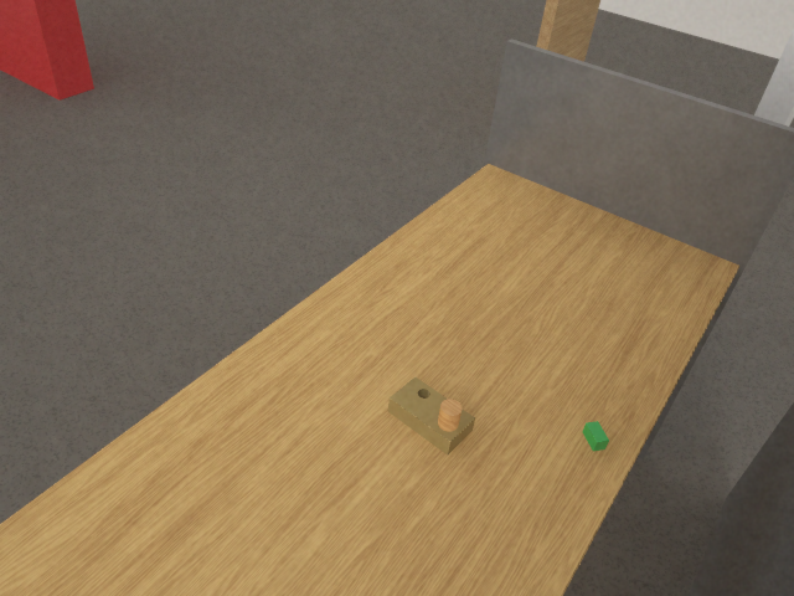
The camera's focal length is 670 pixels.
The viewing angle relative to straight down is 50°.
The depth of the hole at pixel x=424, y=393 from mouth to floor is 1.9 centimeters.
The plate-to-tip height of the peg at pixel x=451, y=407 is 3.6 centimeters.
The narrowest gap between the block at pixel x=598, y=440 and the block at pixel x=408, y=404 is 17.2 centimeters.
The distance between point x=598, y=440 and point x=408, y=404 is 28.6 centimeters.
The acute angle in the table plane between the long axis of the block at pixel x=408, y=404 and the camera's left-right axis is 41°.
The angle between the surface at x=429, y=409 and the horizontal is 0°.
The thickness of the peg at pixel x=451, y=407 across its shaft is 3.1 centimeters.
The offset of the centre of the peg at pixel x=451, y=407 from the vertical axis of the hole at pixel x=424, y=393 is 6.4 centimeters.
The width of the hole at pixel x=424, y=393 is 1.9 centimeters.
